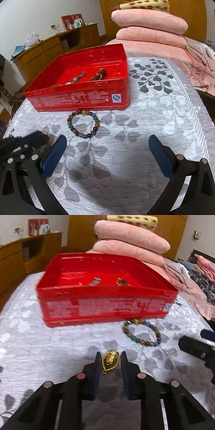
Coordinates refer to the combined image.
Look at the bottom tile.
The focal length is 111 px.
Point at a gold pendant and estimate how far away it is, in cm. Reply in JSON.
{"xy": [110, 361], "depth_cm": 12.3}
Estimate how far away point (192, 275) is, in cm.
92.2
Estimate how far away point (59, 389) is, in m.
0.066
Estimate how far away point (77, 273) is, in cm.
30.7
